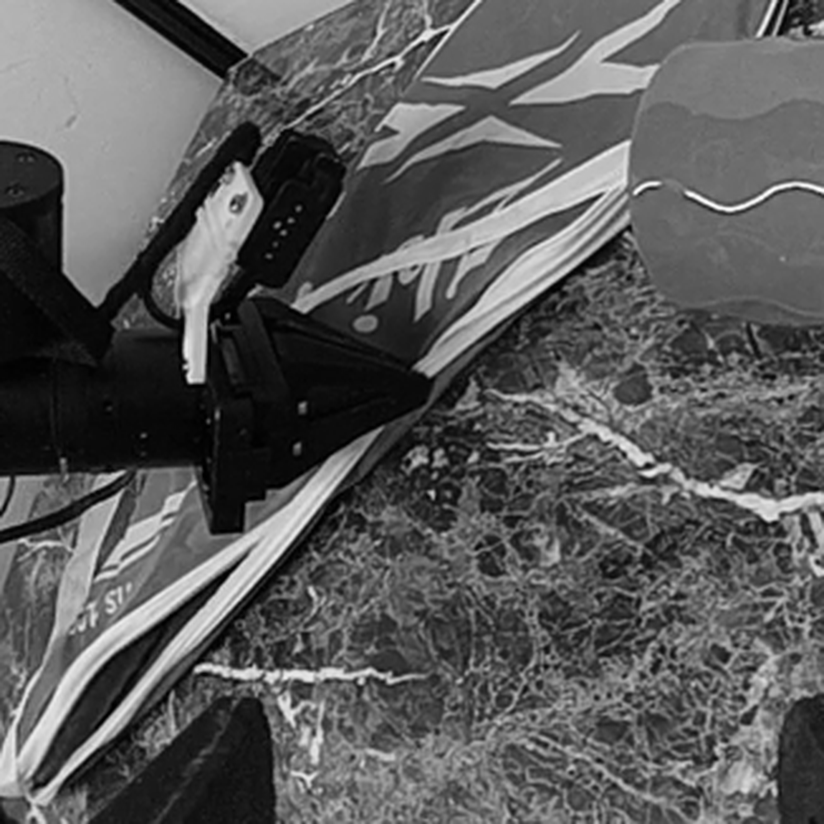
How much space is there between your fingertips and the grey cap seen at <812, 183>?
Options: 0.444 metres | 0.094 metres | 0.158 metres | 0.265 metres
0.158 metres
